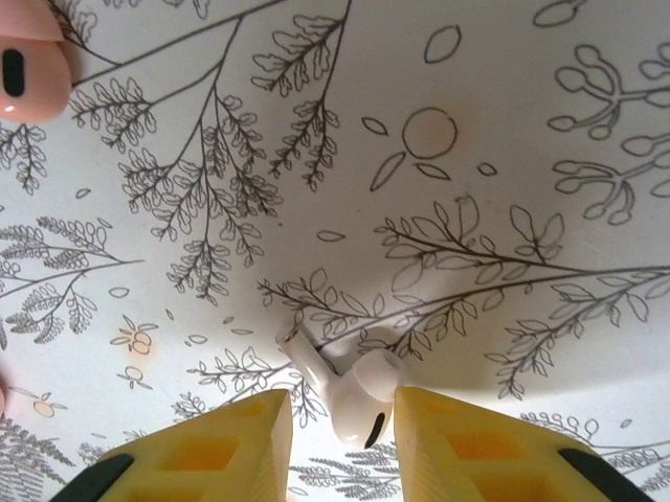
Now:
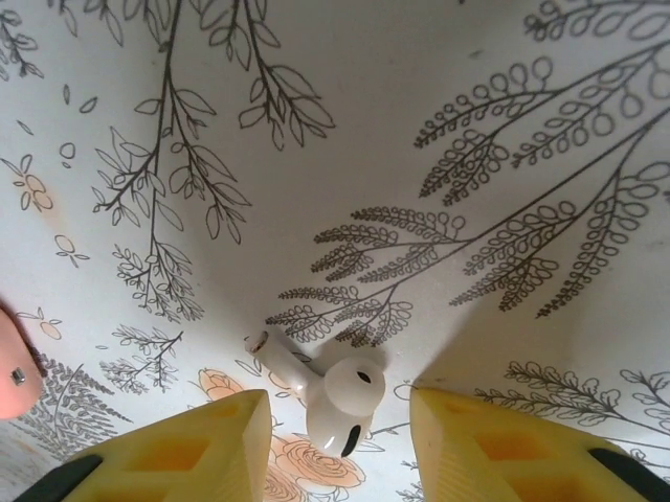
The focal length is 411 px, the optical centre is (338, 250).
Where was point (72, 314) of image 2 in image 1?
[89, 408]
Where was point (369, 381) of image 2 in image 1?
moved
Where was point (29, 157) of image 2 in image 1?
[155, 326]
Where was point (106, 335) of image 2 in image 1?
[114, 430]
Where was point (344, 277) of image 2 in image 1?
[365, 465]
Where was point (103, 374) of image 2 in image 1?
[76, 451]
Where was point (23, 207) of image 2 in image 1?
[112, 342]
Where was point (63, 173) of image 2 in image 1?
[180, 345]
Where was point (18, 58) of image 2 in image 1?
[204, 291]
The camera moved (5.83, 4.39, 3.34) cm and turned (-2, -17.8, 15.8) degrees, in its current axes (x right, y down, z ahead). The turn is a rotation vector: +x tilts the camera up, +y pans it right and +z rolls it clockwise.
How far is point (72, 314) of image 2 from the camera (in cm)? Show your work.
Same point in image 1: (89, 408)
Lens distortion: small
Without the rotation = (89, 408) rotated by (2, 17.8, -15.8) degrees = (283, 414)
Parallax in x = 283 − 72 = 211 px
Pixels from centre = 283 − 338 = -55 px
Depth = (focal length × move right − pixels from centre × move ahead) / parallax = (411 × 5.83 − (-55) × 3.34) / 211 = (2396.13 − (-183.7)) / 211 = 2579.83 / 211 = 12.2 cm
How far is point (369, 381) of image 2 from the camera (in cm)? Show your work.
Same point in image 1: it moved, so can't triangulate
Depth ≈ 8.5 cm
